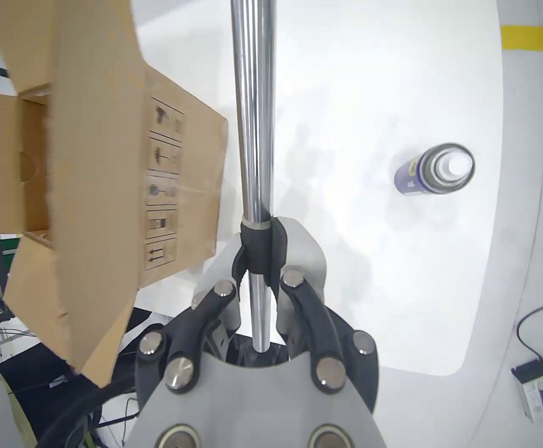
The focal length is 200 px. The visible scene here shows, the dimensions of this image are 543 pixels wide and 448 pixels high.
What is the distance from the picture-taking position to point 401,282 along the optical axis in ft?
0.923

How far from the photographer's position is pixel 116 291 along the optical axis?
0.183 m

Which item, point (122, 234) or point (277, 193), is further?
point (277, 193)

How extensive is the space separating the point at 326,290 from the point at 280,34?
1.309ft

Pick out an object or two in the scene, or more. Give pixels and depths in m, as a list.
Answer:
- chrome rod (251,127): 0.083 m
- spray can (432,169): 0.171 m

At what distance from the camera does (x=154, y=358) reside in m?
0.065

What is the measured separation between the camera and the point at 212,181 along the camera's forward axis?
0.317 m

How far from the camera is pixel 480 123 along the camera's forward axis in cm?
22.7

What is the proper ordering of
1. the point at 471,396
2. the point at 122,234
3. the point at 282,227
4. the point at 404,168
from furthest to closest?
the point at 471,396 > the point at 404,168 > the point at 122,234 > the point at 282,227

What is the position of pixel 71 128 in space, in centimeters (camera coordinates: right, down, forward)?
(-11.5, -5.6, 11.0)

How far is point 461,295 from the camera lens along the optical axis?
0.841 ft

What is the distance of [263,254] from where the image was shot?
115 millimetres

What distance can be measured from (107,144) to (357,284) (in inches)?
13.12

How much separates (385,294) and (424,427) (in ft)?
3.673

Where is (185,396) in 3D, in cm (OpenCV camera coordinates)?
(-2.2, 4.5, 5.2)

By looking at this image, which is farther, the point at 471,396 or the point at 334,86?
the point at 471,396

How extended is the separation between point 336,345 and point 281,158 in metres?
0.290

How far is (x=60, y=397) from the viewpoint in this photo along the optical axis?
1.978ft
